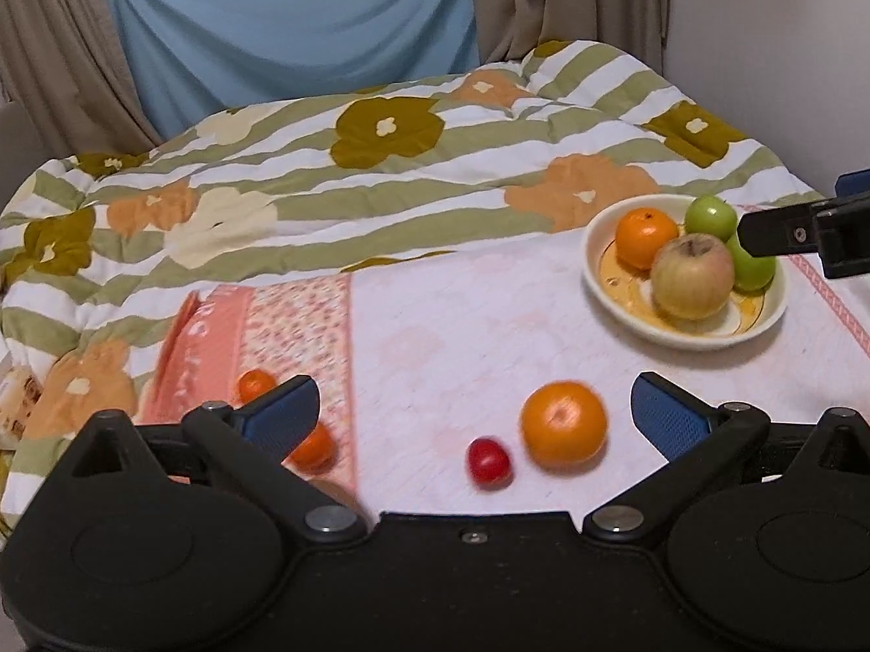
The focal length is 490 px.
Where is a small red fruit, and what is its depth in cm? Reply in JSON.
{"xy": [487, 461], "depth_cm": 29.6}
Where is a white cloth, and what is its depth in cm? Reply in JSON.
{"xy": [457, 312], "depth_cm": 42.7}
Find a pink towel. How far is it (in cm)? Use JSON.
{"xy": [275, 325], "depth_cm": 43.5}
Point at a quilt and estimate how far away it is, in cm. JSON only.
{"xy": [378, 182], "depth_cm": 92.1}
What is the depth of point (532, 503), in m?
0.293
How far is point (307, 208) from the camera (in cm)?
87.3
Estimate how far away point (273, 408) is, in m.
0.117
